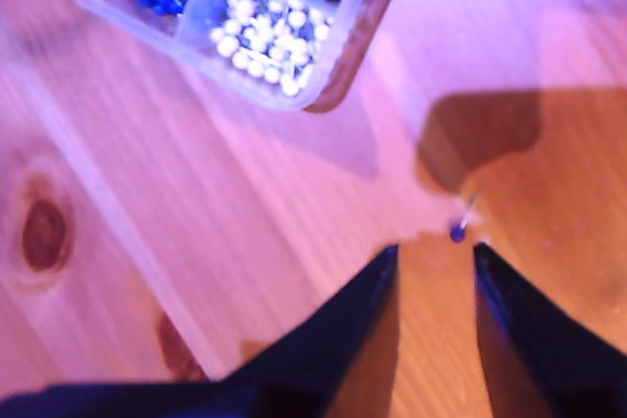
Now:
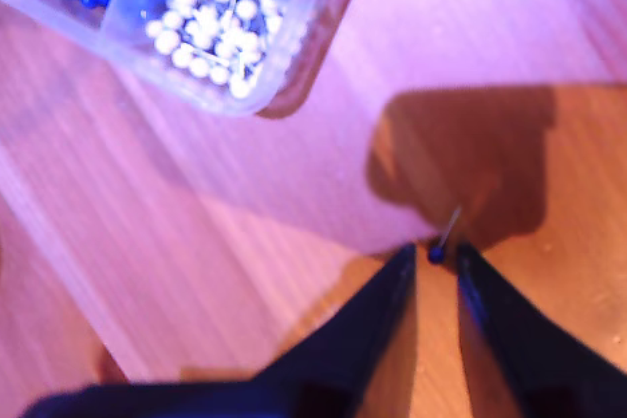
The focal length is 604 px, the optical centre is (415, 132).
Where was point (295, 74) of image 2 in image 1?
[336, 74]
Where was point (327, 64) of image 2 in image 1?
[364, 66]
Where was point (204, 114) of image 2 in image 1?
[257, 108]
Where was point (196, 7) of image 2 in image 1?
[253, 16]
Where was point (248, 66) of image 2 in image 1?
[297, 67]
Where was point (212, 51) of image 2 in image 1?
[266, 54]
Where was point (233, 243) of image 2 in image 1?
[280, 221]
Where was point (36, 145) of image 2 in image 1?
[109, 134]
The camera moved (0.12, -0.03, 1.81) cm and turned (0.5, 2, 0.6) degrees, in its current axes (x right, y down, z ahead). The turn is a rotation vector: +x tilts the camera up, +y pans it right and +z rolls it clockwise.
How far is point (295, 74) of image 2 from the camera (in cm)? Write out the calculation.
Same point in image 1: (336, 74)
Lens distortion: small
Corrected for the turn = (336, 74) rotated by (-0.5, -2, -0.6) degrees = (314, 80)
Disparity in x = 314 - 295 = 19 px
Pixels from centre = 314 - 415 = -101 px
Depth = (focal length · move right - pixels from centre · move ahead) / disparity = (604 · 0.12 - (-101) · 1.81) / 19 = (72.48 - (-182.81)) / 19 = 255.29 / 19 = 13.4 cm
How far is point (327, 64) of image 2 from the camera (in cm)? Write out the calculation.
Same point in image 1: (364, 66)
Lens distortion: small
Corrected for the turn = (364, 66) rotated by (-0.5, -2, -0.6) degrees = (342, 72)
Disparity in x = 342 - 327 = 15 px
Pixels from centre = 342 - 415 = -73 px
Depth = (focal length · move right - pixels from centre · move ahead) / disparity = (604 · 0.12 - (-73) · 1.81) / 15 = (72.48 - (-132.13)) / 15 = 204.61 / 15 = 13.6 cm
